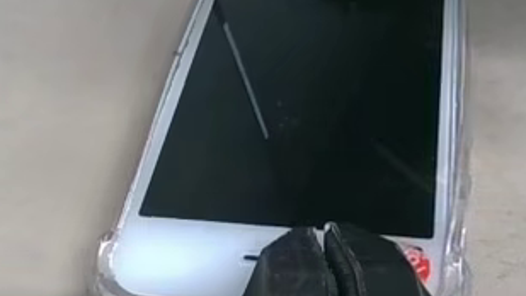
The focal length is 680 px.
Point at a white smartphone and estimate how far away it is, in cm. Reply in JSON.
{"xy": [302, 94], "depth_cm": 13.5}
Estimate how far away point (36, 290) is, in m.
0.118
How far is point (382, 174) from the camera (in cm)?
12.3
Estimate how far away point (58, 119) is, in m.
0.140
